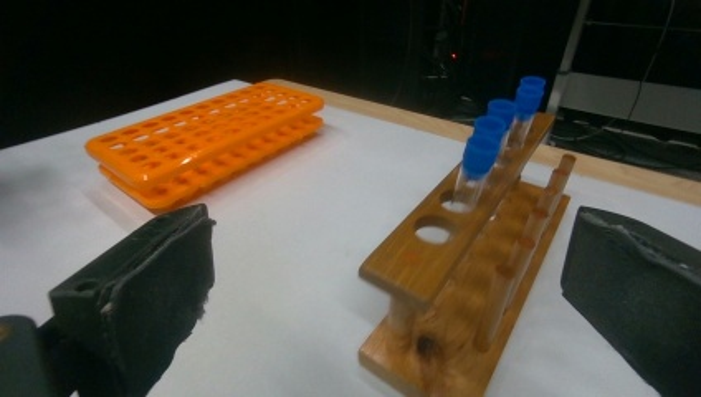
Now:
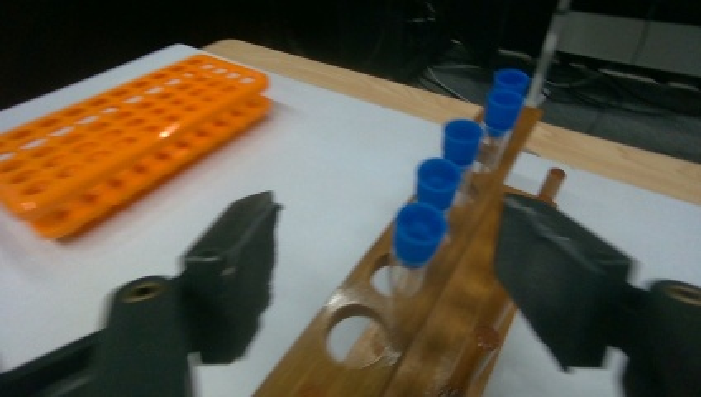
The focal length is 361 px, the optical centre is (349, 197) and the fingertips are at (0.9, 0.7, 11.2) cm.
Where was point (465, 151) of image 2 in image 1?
[504, 118]
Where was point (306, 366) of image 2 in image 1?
[404, 241]
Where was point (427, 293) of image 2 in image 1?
[482, 210]
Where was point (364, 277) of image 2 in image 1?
[434, 201]
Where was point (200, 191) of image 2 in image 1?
[267, 183]
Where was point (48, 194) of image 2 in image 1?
[158, 170]
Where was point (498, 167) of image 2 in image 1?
[523, 148]
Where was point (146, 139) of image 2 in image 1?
[229, 137]
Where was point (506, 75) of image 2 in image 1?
[528, 79]
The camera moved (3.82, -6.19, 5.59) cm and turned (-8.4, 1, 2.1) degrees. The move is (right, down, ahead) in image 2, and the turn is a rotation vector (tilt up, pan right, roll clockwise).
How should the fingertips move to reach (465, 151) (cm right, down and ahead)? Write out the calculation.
Same point in image 1: (504, 118)
Lens distortion: small
With the camera's turn undone = (504, 118) rotated by (8.4, -1, -2.1) degrees = (499, 55)
Disparity in y = 55 − 151 = -96 px
Pixels from centre = 55 − 197 = -142 px
Depth = (focal length × move down − pixels from centre × move ahead) ÷ disparity = (361 × (-6.19) − (-142) × 5.59) ÷ (-96) = (-2234.59 − (-793.78)) ÷ (-96) = -1440.81 ÷ (-96) = 15.0 cm
Right of the camera = (x − centre x) × depth ÷ focal length = (465 − 349) × 15.0 ÷ 361 = 4.8 cm
Down from the camera = (y − centre y) × depth ÷ focal length = (151 − 197) × 15.0 ÷ 361 = -1.9 cm
Offset = (right, down, depth) − fingertips = (4.8, -1.9, 15.0) − (0.9, 0.7, 11.2) = (3.9, -2.6, 3.8) cm
Between the fingers? no
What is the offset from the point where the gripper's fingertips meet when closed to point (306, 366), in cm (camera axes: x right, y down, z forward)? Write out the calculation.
Same point in image 1: (404, 241)
Lens distortion: small
With the camera's turn undone = (404, 241) rotated by (8.4, -1, -2.1) degrees = (398, 186)
Disparity in y = 186 − 366 = -180 px
Pixels from centre = 186 − 197 = -11 px
Depth = (focal length × move down − pixels from centre × move ahead) ÷ disparity = (361 × (-6.19) − (-11) × 5.59) ÷ (-180) = (-2234.59 − (-61.49)) ÷ (-180) = -2173.1 ÷ (-180) = 12.1 cm
Right of the camera = (x − centre x) × depth ÷ focal length = (306 − 349) × 12.1 ÷ 361 = -1.4 cm
Down from the camera = (y − centre y) × depth ÷ focal length = (366 − 197) × 12.1 ÷ 361 = 5.7 cm
Offset = (right, down, depth) − fingertips = (-1.4, 5.7, 12.1) − (0.9, 0.7, 11.2) = (-2.3, 5.0, 0.9) cm
Between the fingers? no
